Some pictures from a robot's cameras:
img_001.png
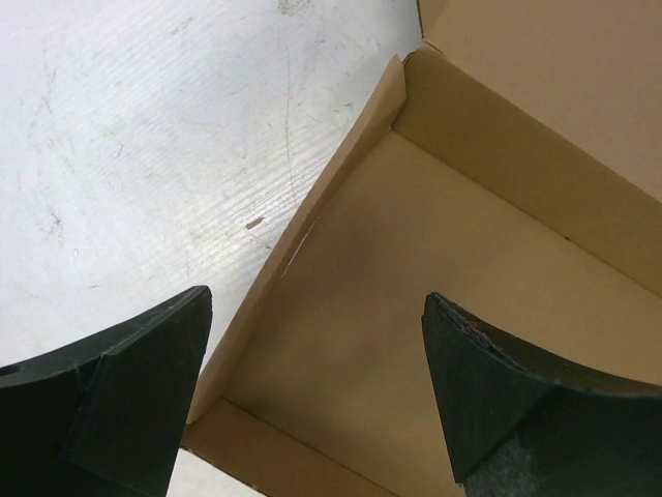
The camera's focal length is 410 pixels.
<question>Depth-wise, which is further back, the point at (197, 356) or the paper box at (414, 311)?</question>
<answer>The farther one is the paper box at (414, 311).</answer>
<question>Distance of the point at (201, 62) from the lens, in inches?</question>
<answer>9.4 inches or so.</answer>
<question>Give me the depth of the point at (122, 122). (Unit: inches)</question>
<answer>9.6 inches.</answer>
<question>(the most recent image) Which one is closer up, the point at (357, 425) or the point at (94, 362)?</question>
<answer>The point at (94, 362) is nearer.</answer>
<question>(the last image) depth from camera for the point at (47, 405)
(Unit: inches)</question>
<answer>The point at (47, 405) sits about 2.6 inches away.</answer>
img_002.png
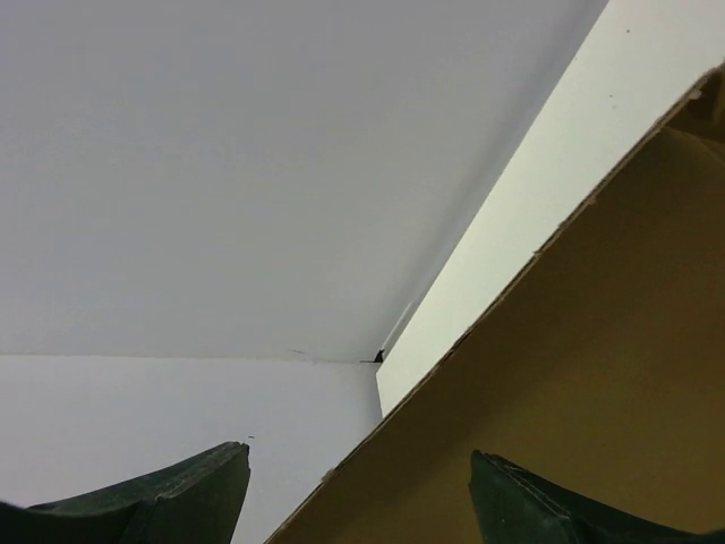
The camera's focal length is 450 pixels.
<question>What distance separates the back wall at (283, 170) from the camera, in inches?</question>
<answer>21.1 inches, roughly.</answer>
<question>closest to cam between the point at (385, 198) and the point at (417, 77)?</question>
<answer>Going with the point at (417, 77).</answer>
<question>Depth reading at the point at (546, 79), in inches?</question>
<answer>18.5 inches, roughly.</answer>
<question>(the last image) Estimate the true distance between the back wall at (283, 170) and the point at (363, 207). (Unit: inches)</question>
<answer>approx 4.9 inches</answer>
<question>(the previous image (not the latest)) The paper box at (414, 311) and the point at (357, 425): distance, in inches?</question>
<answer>It's about 3.1 inches.</answer>
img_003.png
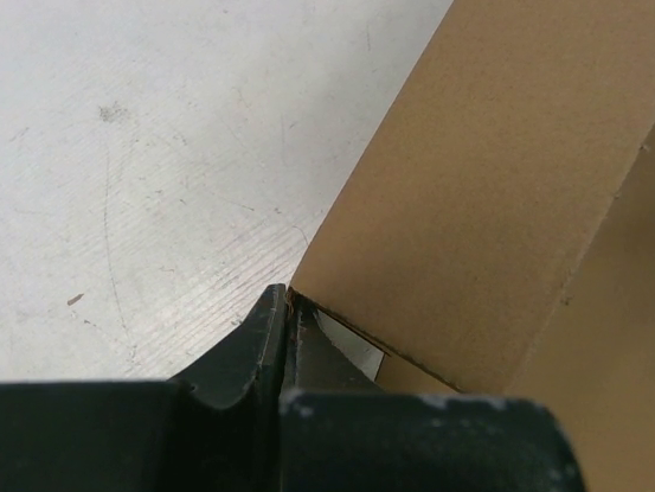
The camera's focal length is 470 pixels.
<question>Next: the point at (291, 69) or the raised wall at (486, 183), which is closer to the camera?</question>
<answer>Closer: the raised wall at (486, 183)</answer>
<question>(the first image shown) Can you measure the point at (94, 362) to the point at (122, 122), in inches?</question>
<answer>Around 8.1 inches.</answer>
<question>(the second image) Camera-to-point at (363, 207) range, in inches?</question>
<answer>Its depth is about 24.0 inches.</answer>
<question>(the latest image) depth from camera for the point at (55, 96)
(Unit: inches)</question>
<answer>Approximately 12.3 inches.</answer>
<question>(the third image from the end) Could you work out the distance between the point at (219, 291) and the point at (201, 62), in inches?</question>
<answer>I get 5.4 inches.</answer>
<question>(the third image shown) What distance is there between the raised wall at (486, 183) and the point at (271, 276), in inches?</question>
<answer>It's about 7.3 inches.</answer>
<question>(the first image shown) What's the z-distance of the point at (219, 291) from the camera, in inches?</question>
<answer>Looks like 10.0 inches.</answer>
